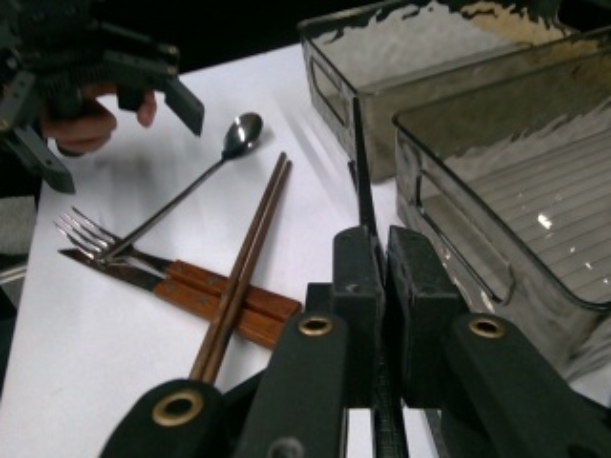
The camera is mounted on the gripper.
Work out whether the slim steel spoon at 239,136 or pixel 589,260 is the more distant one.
The slim steel spoon at 239,136 is further away.
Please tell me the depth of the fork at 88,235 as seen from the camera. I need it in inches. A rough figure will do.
About 13in from the camera.
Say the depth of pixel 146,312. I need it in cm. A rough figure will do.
Approximately 27cm.
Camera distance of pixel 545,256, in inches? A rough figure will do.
Maybe 10in.
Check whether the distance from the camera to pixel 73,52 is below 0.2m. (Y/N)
N
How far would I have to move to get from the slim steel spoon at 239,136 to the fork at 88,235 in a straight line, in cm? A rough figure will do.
approx 14cm
